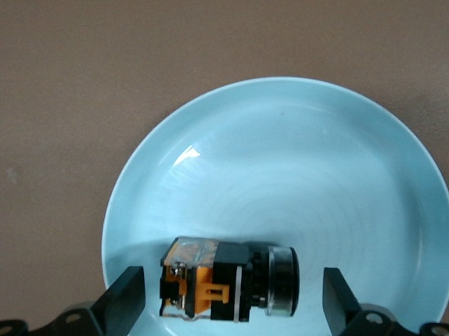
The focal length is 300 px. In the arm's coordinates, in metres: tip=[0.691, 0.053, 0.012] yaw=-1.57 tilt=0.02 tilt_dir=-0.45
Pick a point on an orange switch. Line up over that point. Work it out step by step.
Orange switch: at (227, 283)
Spot straight below the gripper: (233, 284)
Offset right in the image ≈ -0.001 m
Offset up in the image ≈ 0.011 m
Image right, in the arm's axes = (cos(yaw), sin(yaw)) = (cos(-1.57), sin(-1.57)) = (0.001, -1.000)
Image up, in the arm's axes = (-sin(yaw), cos(yaw)) = (1.000, 0.001)
Move = offset right × image right + offset up × image up = -0.001 × (0.001, -1.000) + 0.011 × (1.000, 0.001) = (0.011, 0.001) m
Goal = tip + move = (0.691, 0.053) + (0.011, 0.001) = (0.702, 0.054) m
Distance to move = √(0.011² + 0.001²) = 0.011 m
Lined up already (within 0.02 m)? 0.011 < 0.02, so yes
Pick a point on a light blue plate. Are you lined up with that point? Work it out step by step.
Light blue plate: at (313, 159)
Spot straight below the gripper: (233, 284)
Offset right in the image ≈ 0.045 m
Offset up in the image ≈ 0.067 m
Image right, in the arm's axes = (cos(yaw), sin(yaw)) = (cos(-1.57), sin(-1.57)) = (0.001, -1.000)
Image up, in the arm's axes = (-sin(yaw), cos(yaw)) = (1.000, 0.001)
Move = offset right × image right + offset up × image up = 0.045 × (0.001, -1.000) + 0.067 × (1.000, 0.001) = (0.067, -0.045) m
Goal = tip + move = (0.691, 0.053) + (0.067, -0.045) = (0.758, 0.008) m
Distance to move = √(0.067² + (-0.045)²) = 0.081 m
Lined up (within 0.02 m)? 0.081 ≥ 0.02, so no
